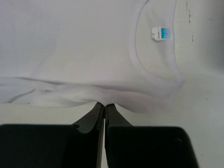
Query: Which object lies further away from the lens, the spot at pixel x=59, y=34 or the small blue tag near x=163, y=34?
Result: the spot at pixel x=59, y=34
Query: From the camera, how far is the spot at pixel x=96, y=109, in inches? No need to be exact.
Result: 4 in
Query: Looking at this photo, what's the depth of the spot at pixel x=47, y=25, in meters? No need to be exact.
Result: 0.29 m
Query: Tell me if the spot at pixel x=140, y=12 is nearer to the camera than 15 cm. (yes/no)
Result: no
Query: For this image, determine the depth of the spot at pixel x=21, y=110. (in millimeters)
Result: 343 mm
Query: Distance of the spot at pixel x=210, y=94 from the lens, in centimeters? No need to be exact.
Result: 25 cm
